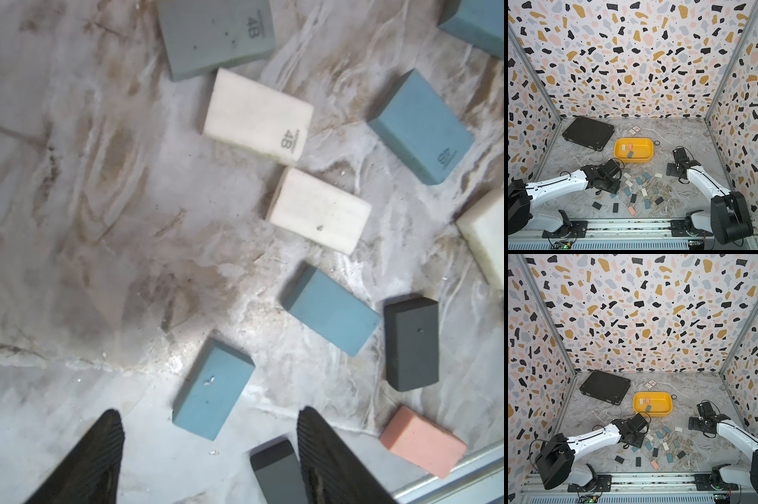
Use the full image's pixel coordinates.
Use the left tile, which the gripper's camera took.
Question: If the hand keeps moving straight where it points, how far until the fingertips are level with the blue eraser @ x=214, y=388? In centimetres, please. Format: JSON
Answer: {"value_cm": 3.6}

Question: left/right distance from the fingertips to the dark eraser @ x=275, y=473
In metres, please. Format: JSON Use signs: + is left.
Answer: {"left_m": -0.034}

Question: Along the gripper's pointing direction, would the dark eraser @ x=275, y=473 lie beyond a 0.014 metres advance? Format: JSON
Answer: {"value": true}

